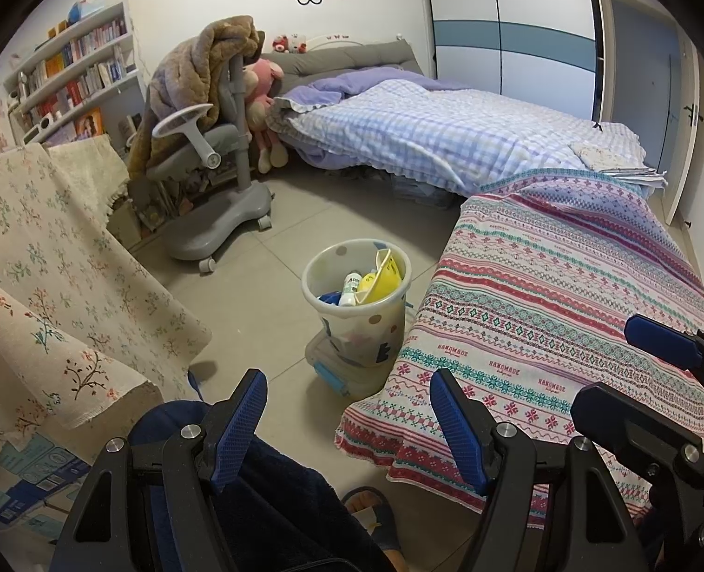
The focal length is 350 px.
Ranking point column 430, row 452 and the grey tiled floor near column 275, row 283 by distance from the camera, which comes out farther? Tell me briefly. The grey tiled floor near column 275, row 283 lies farther out.
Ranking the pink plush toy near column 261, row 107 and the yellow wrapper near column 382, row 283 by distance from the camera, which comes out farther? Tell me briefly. The pink plush toy lies farther out.
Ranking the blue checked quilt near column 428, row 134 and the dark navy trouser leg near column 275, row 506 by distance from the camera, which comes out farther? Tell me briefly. The blue checked quilt lies farther out.
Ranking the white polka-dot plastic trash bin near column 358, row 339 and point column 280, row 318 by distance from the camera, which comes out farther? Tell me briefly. Point column 280, row 318 lies farther out.
